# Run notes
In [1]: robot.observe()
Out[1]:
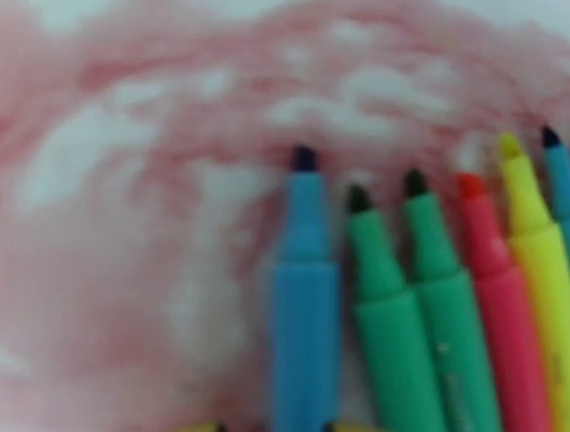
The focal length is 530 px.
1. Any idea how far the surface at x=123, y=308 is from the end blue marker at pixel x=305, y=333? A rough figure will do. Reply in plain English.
4 cm or so.
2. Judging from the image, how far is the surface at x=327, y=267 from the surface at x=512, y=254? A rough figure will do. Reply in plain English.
About 5 cm apart.
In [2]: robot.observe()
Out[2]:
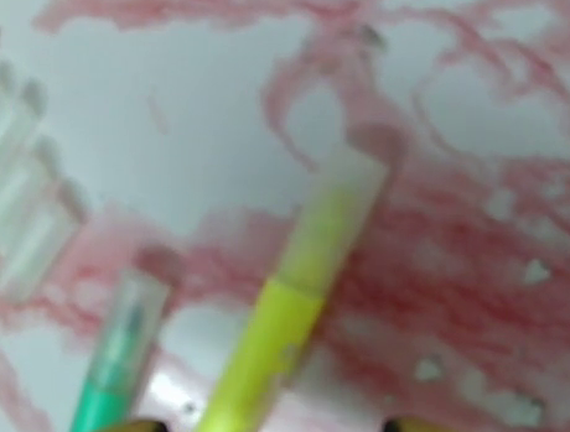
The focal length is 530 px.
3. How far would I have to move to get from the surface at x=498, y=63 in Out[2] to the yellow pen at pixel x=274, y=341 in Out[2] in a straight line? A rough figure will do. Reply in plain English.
9 cm or so.
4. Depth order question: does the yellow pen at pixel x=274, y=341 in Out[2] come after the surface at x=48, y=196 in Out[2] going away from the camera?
no
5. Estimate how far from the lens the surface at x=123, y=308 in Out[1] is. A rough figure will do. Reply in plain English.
I'd estimate 11 cm.
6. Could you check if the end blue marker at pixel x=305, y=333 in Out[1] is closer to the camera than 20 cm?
yes
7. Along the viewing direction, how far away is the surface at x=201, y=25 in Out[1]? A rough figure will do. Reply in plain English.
It's about 12 cm away.
